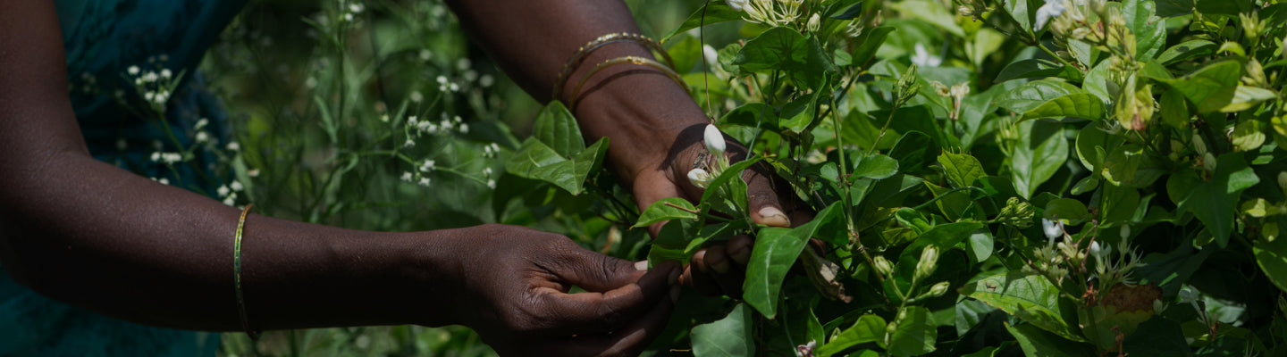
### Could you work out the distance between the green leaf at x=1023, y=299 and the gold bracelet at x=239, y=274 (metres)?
About 0.372 metres.

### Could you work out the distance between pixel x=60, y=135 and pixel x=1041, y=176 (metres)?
About 0.491 metres.

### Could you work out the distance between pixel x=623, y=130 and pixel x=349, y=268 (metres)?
About 0.160 metres.

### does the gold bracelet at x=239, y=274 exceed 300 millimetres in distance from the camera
yes

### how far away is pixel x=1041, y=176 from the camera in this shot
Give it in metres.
I'd say 0.616 metres.

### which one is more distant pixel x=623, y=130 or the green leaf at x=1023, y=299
It's pixel x=623, y=130.

